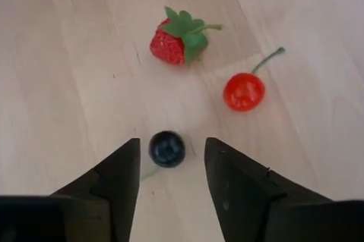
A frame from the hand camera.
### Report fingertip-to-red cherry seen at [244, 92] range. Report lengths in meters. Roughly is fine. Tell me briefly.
I estimate 0.06 m.

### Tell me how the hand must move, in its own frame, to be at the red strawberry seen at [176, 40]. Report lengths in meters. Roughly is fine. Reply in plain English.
0.00 m to the right, 0.04 m up and 0.06 m forward from the fingertips.

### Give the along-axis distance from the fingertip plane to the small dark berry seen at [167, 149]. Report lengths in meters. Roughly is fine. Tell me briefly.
Estimated 0.04 m.

